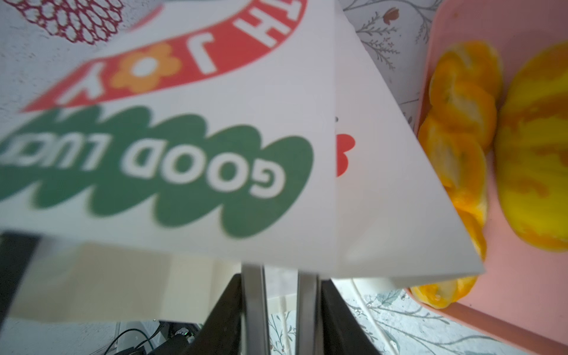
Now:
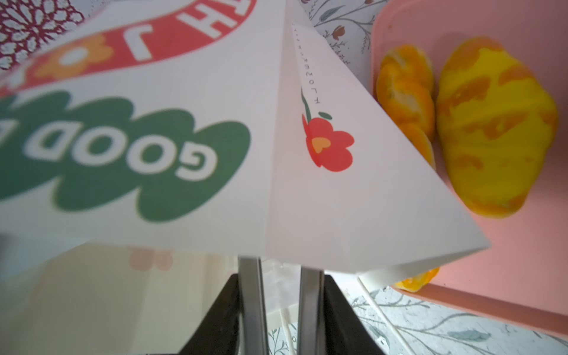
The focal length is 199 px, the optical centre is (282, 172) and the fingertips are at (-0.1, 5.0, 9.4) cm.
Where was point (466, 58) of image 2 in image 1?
[553, 67]
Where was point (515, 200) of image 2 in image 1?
out of view
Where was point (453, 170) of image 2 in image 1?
[508, 193]
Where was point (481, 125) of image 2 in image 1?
[558, 149]
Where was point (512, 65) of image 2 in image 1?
out of view
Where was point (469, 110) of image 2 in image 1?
[545, 129]
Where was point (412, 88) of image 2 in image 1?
[475, 93]
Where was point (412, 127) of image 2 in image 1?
[466, 138]
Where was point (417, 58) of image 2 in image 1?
[488, 58]
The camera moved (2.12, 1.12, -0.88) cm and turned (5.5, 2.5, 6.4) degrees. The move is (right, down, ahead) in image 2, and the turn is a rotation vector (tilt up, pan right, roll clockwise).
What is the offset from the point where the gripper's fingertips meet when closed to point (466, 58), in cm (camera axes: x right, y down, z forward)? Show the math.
Match in image 1: (553, 67)
Lens distortion: small
Without the rotation = (553, 67) rotated by (-5.5, -2.5, -6.4) degrees = (507, 69)
Disparity in x = 507 - 466 = 41 px
Pixels from centre = 507 - 282 = 225 px
Depth = (focal length * move right - pixels from centre * move ahead) / disparity = (199 * 2.12 - 225 * (-0.88)) / 41 = (421.88 - (-198)) / 41 = 619.88 / 41 = 15.1 cm
Right of the camera: about 14.0 cm
Down from the camera: about -8.2 cm
From the fingertips = (right, down, depth) - fingertips = (14.0, -8.2, 15.1) - (-0.1, 5.0, 9.4) = (14.1, -13.2, 5.7) cm
Between the fingers? no
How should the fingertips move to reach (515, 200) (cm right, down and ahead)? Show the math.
Match in image 1: out of view, so can't triangulate
Estimated depth: about 13.7 cm
Right of the camera: about 16.2 cm
Down from the camera: about 1.8 cm
From the fingertips = (right, down, depth) - fingertips = (16.2, 1.8, 13.7) - (-0.1, 5.0, 9.4) = (16.3, -3.2, 4.3) cm
Between the fingers? no
